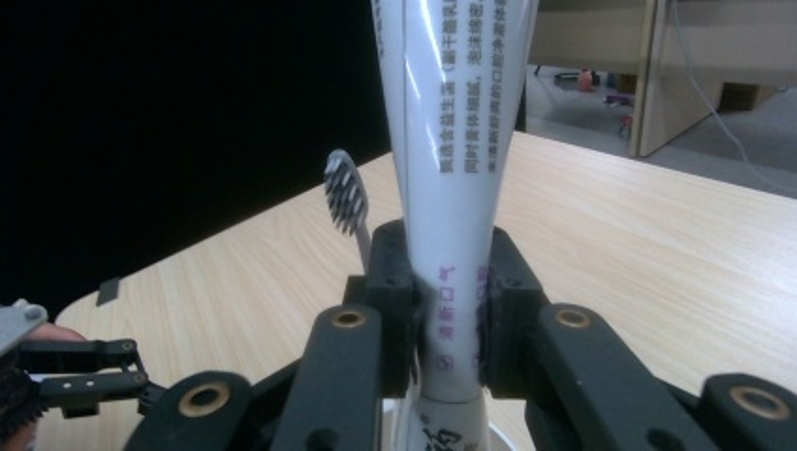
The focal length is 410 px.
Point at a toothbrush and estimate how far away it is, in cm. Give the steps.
Pixel: (346, 200)
Opposite edges: (332, 214), (367, 207)
Span in the image = √((367 - 332)² + (214 - 207)²) = 36 px
Actual span ≈ 1.4 cm
Depth = focal length · actual span / span in the image = 410 · 1.4 / 36 = 15.9 cm
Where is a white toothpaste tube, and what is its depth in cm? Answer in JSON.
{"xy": [452, 44], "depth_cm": 6.7}
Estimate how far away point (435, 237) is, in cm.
7.8
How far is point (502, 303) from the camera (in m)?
0.074
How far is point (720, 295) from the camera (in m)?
0.286
